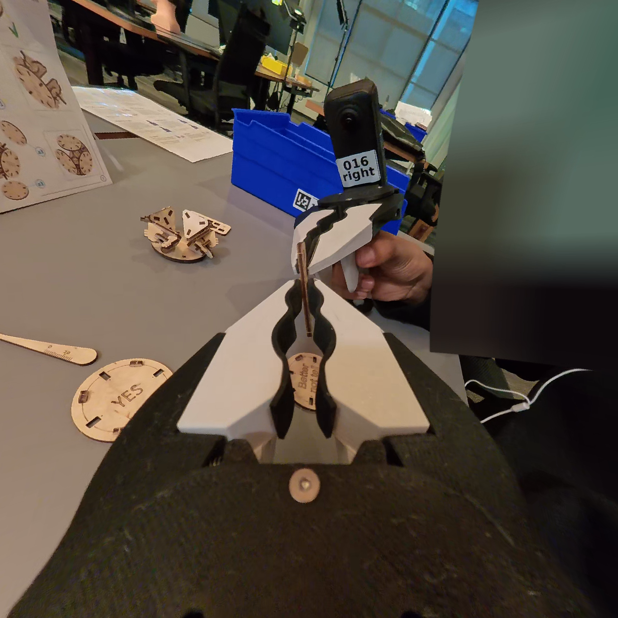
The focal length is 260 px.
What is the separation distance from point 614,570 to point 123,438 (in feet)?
0.787

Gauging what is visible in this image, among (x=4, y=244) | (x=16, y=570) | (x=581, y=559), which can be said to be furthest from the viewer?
(x=4, y=244)

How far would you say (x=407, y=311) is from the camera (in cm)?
31.9

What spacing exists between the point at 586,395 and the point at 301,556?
0.272m

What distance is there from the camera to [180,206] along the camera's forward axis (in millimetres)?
334

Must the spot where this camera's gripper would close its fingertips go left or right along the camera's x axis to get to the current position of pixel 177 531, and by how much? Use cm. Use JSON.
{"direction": "left", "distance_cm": 2.2}

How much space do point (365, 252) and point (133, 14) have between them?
235.3 cm

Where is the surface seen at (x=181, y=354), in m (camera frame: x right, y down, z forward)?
(-0.095, 0.034, 0.193)

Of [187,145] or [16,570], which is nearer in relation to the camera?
[16,570]

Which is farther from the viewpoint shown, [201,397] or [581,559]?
[581,559]

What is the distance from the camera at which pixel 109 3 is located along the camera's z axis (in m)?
1.543

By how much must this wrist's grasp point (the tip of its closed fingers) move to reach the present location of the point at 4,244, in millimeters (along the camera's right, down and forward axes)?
(-238, -36, 50)

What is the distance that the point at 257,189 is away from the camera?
1.401ft

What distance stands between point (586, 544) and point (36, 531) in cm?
27.8

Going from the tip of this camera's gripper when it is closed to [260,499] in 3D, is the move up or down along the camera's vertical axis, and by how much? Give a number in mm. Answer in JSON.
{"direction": "down", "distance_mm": 50}

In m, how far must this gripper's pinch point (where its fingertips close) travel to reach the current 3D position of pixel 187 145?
0.496

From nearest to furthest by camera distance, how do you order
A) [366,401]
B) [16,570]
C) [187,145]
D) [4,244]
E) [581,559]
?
[366,401] < [16,570] < [581,559] < [4,244] < [187,145]

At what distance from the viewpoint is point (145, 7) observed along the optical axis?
2.679m

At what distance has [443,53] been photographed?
4948mm

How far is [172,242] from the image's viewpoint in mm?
236

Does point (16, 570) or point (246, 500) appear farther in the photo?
point (16, 570)

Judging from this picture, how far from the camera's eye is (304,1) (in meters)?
4.893

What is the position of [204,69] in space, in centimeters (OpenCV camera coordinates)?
(-81.7, -188.0, 203.4)

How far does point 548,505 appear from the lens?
16.8 cm

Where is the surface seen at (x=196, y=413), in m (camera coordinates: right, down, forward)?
(-0.029, 0.027, 0.068)

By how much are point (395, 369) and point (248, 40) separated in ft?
7.910

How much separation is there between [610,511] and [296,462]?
0.181 meters
